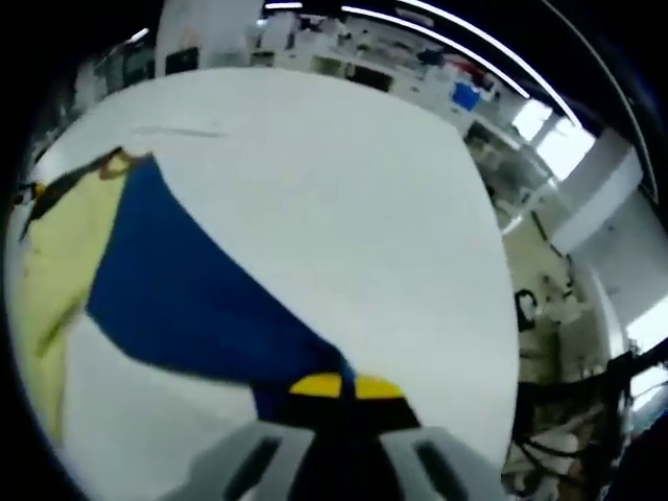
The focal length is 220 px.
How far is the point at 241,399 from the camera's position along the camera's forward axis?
0.111m

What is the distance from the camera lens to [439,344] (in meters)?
0.166

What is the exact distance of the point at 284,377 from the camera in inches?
4.50

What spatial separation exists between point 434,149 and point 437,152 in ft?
0.036

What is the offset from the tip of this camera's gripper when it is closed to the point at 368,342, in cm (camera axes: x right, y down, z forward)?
(0.8, -0.3, 2.5)

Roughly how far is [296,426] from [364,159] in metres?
0.302

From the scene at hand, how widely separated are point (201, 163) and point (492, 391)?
0.403 m

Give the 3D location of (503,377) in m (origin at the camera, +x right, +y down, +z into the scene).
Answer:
(0.169, 0.112, 0.164)

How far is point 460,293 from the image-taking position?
199 millimetres

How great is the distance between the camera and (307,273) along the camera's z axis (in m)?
0.167

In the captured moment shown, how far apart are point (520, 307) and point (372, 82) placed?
9.764ft

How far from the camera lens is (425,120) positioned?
50.4 cm

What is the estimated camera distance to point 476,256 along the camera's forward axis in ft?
0.778

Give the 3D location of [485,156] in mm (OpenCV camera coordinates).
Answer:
(1387, -1109, 1581)

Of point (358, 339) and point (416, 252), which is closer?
point (358, 339)

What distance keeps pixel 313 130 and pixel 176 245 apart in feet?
0.852

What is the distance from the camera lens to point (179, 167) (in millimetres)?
190

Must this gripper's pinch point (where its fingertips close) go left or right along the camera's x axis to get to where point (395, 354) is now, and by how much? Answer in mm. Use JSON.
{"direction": "right", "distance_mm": 28}

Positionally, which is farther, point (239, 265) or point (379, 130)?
point (379, 130)

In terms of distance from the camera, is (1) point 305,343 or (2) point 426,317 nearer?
(1) point 305,343

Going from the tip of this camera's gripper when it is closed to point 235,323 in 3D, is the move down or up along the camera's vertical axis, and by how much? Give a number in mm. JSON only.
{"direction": "up", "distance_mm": 21}

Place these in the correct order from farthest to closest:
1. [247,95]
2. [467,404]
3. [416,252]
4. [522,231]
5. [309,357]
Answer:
[522,231] → [247,95] → [416,252] → [467,404] → [309,357]

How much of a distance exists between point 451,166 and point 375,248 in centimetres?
30.4

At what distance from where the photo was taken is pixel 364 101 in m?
0.450

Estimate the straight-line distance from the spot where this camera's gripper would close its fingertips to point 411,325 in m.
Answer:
0.061

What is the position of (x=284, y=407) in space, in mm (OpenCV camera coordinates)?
(-24, 57, 76)

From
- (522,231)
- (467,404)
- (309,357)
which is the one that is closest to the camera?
(309,357)
